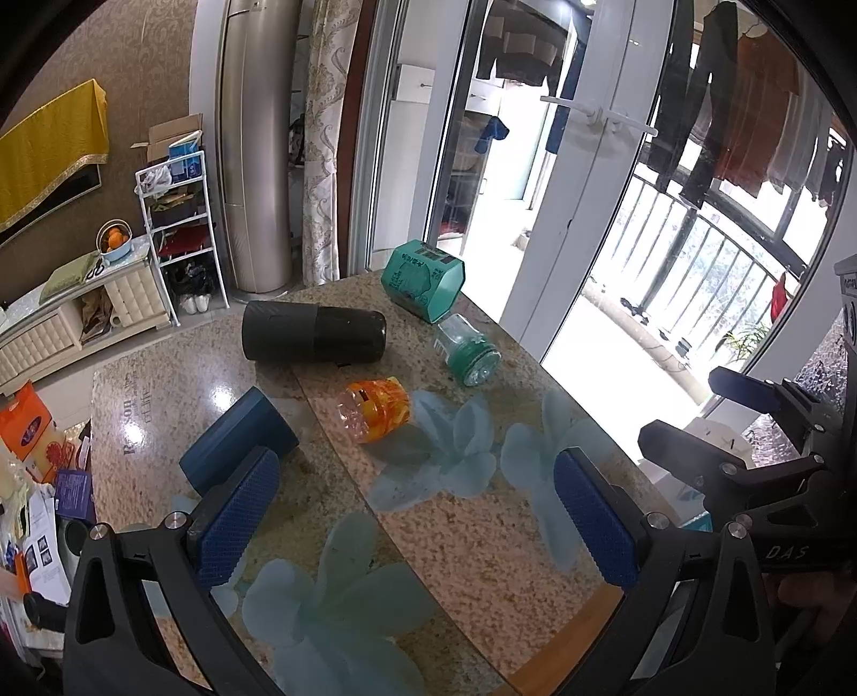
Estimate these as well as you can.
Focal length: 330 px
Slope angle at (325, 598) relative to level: 0°
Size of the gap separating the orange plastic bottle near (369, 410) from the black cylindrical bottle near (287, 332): 2.4 inches
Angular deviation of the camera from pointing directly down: 46°
